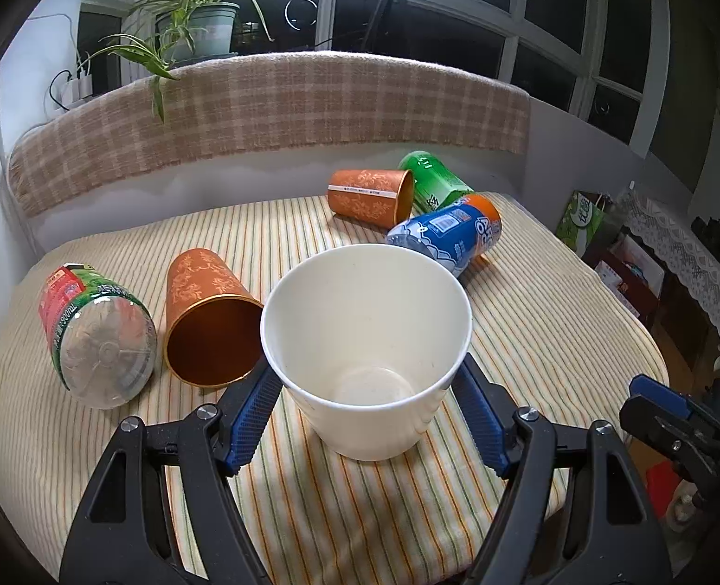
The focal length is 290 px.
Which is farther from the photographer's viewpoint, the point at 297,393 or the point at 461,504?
the point at 461,504

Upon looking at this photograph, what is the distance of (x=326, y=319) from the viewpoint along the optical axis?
0.14 m

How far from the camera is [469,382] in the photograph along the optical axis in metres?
0.09

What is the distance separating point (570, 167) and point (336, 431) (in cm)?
75.9

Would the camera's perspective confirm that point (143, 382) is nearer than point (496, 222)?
Yes

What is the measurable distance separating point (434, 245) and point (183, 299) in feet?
0.57

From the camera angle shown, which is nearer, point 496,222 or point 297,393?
point 297,393

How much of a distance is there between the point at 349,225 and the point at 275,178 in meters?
0.15

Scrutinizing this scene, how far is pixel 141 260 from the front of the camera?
0.821ft

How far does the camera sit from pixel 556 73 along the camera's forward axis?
0.97m

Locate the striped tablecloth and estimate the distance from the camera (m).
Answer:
(527,322), 0.235 m

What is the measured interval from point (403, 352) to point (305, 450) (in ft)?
0.28

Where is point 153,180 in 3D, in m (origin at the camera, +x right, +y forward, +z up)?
(-0.294, 0.304, 0.155)

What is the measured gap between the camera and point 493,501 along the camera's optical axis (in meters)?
0.13

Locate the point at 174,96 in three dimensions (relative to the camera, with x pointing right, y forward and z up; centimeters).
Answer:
(-23.3, 23.5, 24.1)

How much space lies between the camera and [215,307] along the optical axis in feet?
0.69

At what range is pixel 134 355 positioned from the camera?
0.467ft

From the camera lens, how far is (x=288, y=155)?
0.35 meters
